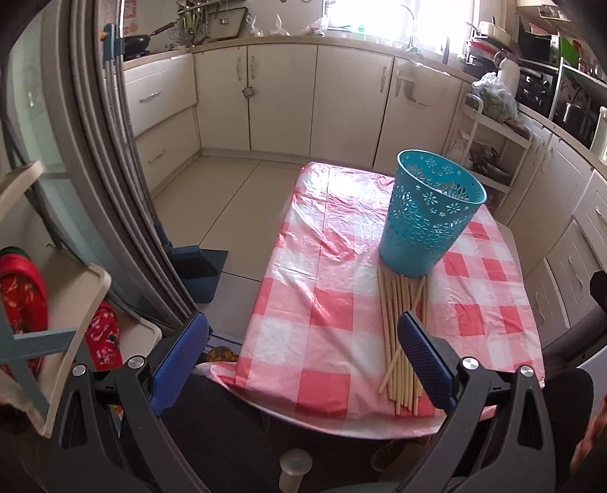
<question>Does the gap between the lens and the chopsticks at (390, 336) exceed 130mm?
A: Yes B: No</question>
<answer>A: Yes</answer>
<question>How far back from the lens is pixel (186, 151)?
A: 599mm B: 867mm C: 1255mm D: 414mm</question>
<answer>C: 1255mm</answer>
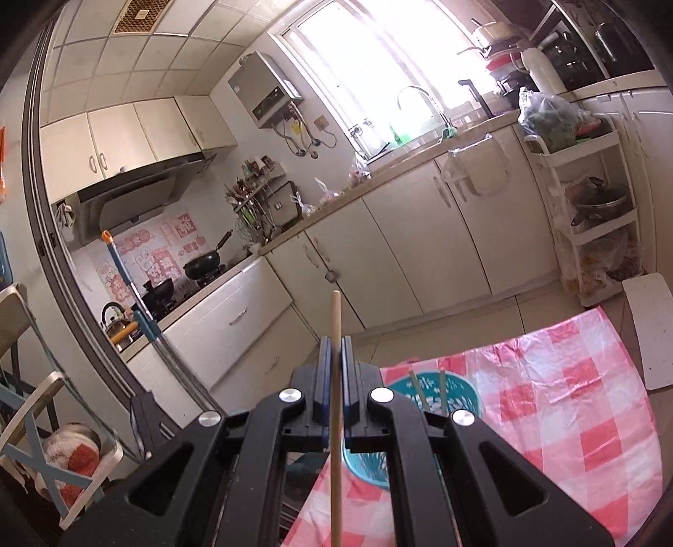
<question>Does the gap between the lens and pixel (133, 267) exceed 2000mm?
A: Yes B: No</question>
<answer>B: No</answer>
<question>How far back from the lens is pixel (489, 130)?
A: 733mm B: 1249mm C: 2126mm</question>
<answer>A: 733mm</answer>
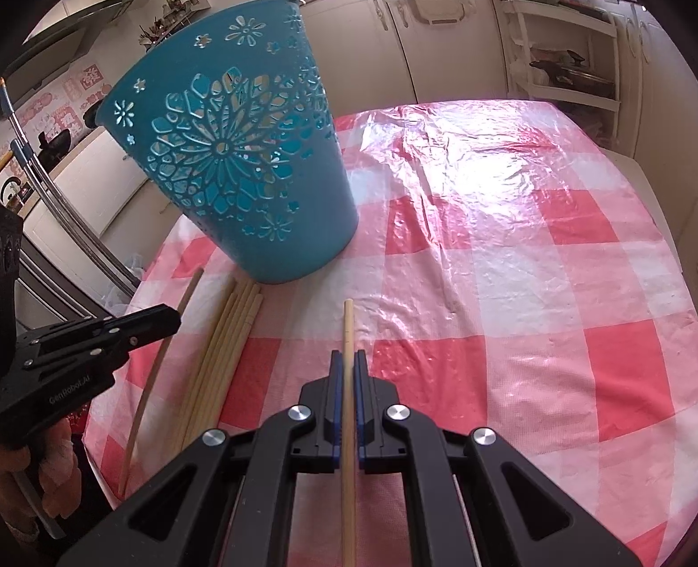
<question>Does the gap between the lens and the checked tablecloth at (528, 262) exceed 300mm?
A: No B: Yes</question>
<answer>A: No</answer>
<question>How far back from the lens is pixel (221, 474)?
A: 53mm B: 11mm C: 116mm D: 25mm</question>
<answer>A: 53mm</answer>
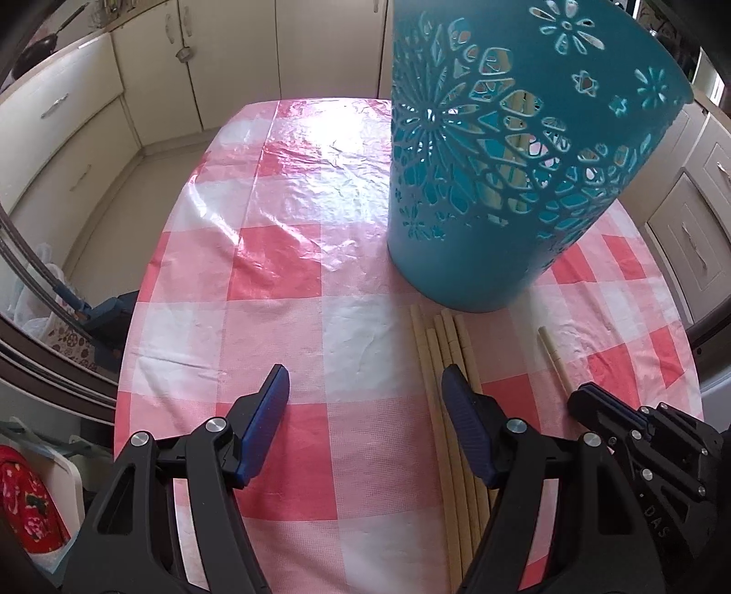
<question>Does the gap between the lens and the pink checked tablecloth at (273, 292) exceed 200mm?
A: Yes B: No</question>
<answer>B: No</answer>
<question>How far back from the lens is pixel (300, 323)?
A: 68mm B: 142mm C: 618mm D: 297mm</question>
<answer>B: 142mm</answer>
